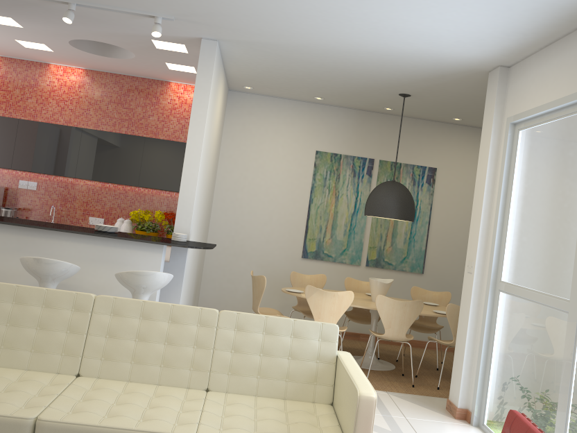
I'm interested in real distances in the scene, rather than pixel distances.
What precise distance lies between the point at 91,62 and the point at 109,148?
3.71 ft

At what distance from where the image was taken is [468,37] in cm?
485

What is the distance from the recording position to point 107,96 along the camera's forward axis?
27.5 feet

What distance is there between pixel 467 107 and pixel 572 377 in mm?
4262

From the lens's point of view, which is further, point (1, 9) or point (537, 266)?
point (1, 9)

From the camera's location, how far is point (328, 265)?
8.56 meters

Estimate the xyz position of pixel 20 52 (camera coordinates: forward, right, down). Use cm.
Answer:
(792, -345, -211)

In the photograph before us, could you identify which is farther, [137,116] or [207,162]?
[137,116]

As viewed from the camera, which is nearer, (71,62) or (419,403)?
(419,403)

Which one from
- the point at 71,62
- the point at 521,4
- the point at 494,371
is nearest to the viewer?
the point at 521,4

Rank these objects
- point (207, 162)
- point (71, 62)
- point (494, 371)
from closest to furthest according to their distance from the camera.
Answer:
point (494, 371), point (207, 162), point (71, 62)

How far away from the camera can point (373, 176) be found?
8579mm

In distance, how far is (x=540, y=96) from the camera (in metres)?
4.77

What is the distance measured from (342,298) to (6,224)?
323cm

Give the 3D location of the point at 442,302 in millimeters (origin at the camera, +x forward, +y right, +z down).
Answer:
(7793, 1958, 1093)

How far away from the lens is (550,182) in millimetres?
4581

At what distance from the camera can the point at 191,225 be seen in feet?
19.6

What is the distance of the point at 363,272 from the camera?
8581 mm

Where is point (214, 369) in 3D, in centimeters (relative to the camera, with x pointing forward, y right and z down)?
(388, -46, 95)

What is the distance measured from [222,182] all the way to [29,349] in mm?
4867

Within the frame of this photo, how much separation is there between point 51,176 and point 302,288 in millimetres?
3732

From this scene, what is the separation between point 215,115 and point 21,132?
2.84 meters

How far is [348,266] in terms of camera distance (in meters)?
8.57
